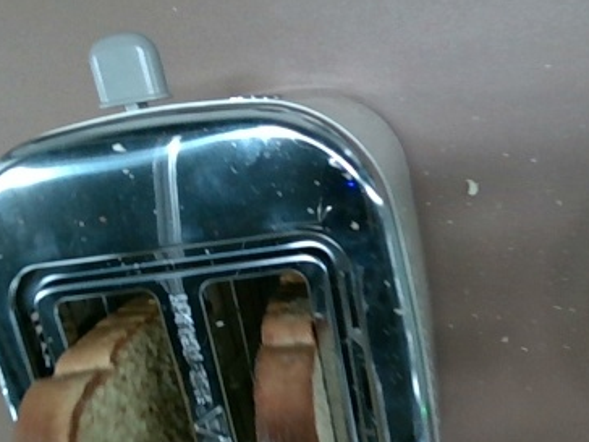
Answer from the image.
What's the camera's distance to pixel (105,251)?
8.5 in
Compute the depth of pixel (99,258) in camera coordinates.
8.5 in
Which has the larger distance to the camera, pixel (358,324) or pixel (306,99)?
pixel (306,99)
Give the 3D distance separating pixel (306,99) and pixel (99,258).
7.2 in
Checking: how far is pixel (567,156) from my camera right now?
14.0 in
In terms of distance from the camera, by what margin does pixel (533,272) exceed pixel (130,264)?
6.2 in
